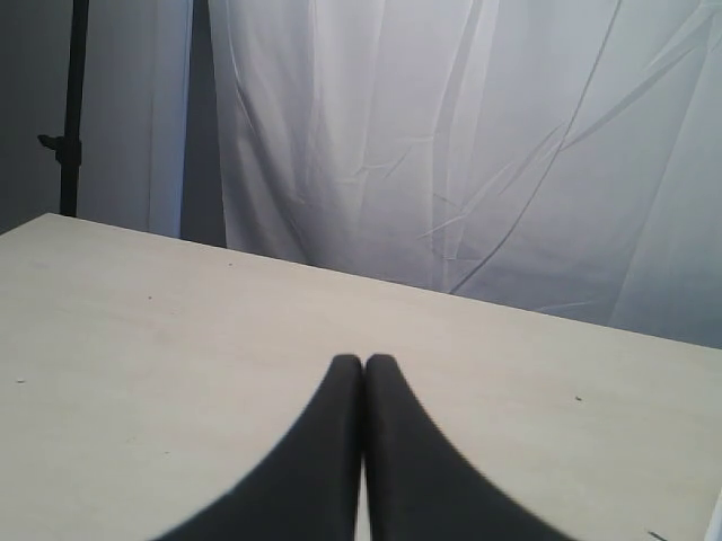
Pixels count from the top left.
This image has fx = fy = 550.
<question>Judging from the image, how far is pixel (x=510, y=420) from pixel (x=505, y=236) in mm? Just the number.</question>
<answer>399</answer>
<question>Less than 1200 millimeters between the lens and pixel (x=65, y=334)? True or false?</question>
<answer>True.</answer>
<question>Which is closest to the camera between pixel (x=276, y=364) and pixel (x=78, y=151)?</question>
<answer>pixel (x=276, y=364)</answer>
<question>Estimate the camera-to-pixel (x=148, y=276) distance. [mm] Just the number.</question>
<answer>612</answer>
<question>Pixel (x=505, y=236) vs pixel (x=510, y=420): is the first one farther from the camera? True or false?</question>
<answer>True.</answer>
